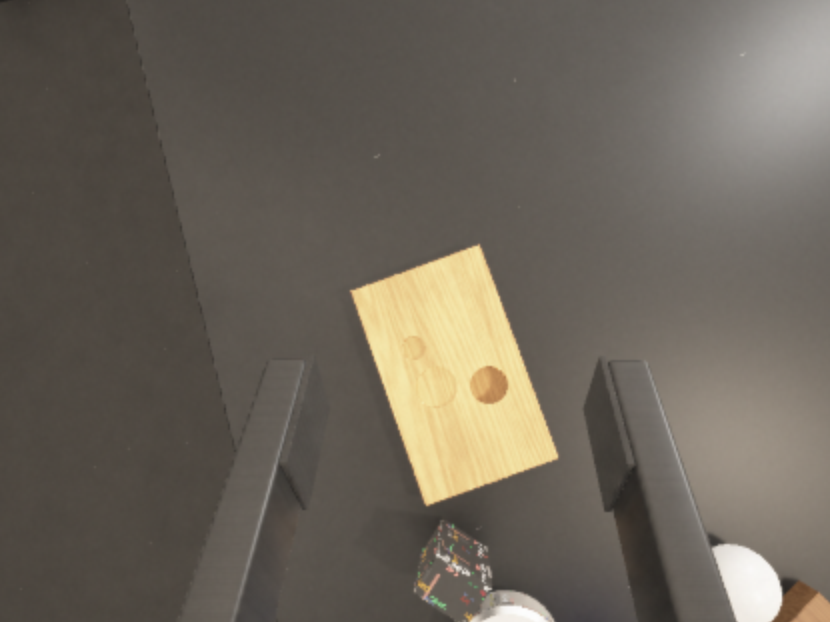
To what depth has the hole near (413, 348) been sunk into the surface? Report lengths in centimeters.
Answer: About 0.5 cm
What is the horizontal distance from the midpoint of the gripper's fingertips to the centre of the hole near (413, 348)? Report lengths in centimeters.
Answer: About 4.1 cm
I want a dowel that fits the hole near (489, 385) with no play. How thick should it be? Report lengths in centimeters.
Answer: About 3.0 cm
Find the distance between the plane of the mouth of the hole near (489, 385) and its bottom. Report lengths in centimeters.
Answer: About 1.9 cm
